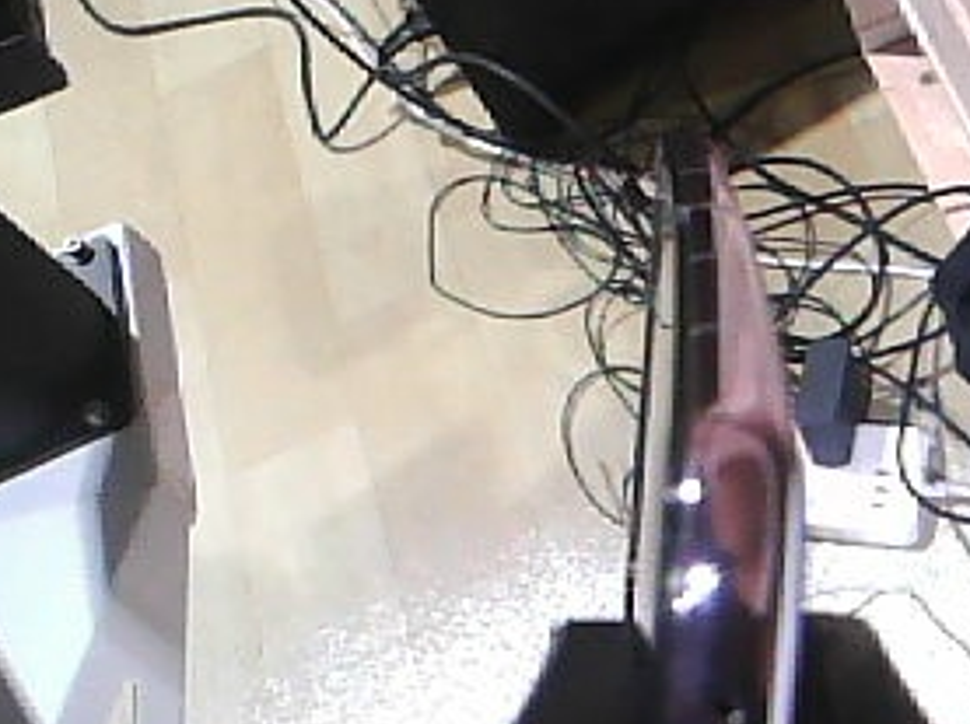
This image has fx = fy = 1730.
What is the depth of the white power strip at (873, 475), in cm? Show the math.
Physical size ≈ 9.1 cm
Edge pixels: (873, 424), (873, 543)
Size in pixels = 543 - 424 = 119 px
Depth = focal length * physical size / size in pixels = 1730 * 9.1 / 119 = 132.3 cm
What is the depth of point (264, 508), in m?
1.47
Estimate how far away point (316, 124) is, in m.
1.70
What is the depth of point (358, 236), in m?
1.61
